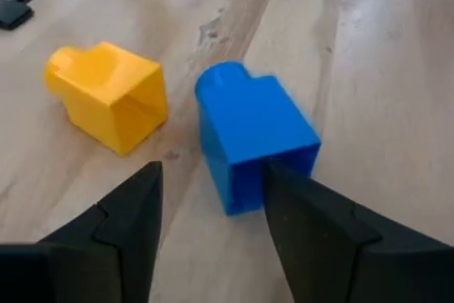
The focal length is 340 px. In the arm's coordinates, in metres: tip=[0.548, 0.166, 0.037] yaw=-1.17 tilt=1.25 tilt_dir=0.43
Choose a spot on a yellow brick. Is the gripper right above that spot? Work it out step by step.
Yellow brick: at (108, 95)
Spot straight below the gripper: (212, 220)
Error right in the image ≈ -0.037 m
Error up in the image ≈ 0.035 m
Image right, in the arm's axes = (cos(yaw), sin(yaw)) = (cos(-1.17), sin(-1.17)) = (0.390, -0.921)
Image up, in the arm's axes = (-sin(yaw), cos(yaw)) = (0.921, 0.390)
Move = error right × image right + error up × image up = -0.037 × (0.390, -0.921) + 0.035 × (0.921, 0.390) = (0.018, 0.048) m
Target = tip + move = (0.548, 0.166) + (0.018, 0.048) = (0.566, 0.214) m
Length of the move = √(0.018² + 0.048²) = 0.051 m
Lined up (within 0.02 m)? 0.051 ≥ 0.02, so no
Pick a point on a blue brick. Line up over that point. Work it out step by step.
Blue brick: at (253, 140)
Spot straight below the gripper: (212, 220)
Error right in the image ≈ 0.014 m
Error up in the image ≈ 0.007 m
Image right, in the arm's axes = (cos(yaw), sin(yaw)) = (cos(-1.17), sin(-1.17)) = (0.390, -0.921)
Image up, in the arm's axes = (-sin(yaw), cos(yaw)) = (0.921, 0.390)
Move = error right × image right + error up × image up = 0.014 × (0.390, -0.921) + 0.007 × (0.921, 0.390) = (0.012, -0.010) m
Target = tip + move = (0.548, 0.166) + (0.012, -0.010) = (0.560, 0.156) m
Length of the move = √(0.012² + (-0.010)²) = 0.016 m
Lined up already (within 0.02 m)? 0.016 < 0.02, so yes
